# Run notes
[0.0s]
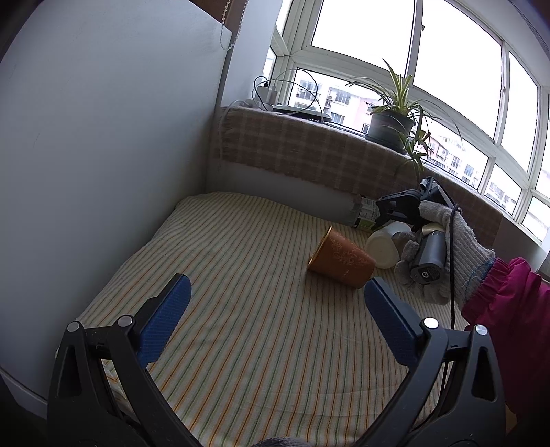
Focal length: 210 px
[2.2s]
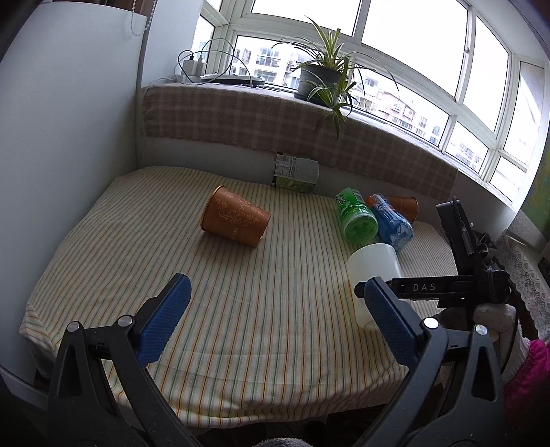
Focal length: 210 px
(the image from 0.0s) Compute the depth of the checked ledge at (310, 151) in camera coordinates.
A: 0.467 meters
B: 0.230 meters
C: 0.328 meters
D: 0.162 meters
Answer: A
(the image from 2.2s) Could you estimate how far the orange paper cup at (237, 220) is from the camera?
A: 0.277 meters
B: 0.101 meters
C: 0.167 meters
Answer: A
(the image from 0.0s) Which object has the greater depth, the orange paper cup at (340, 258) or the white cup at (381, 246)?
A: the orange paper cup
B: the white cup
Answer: B
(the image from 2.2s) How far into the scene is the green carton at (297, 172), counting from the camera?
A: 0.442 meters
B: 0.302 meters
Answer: A
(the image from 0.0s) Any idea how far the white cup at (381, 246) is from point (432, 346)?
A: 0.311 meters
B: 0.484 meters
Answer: A
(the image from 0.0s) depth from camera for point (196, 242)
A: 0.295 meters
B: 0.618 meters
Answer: A
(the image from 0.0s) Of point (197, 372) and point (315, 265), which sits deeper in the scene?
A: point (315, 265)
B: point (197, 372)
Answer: A
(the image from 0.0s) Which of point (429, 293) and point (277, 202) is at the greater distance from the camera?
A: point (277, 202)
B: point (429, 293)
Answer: A
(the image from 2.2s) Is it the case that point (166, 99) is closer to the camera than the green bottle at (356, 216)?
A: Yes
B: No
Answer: B
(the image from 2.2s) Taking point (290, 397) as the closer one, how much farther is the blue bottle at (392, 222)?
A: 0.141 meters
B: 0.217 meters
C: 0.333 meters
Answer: B
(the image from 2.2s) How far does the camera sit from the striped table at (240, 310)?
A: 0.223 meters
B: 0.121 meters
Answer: A
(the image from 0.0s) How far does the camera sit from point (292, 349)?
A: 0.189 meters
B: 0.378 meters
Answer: A
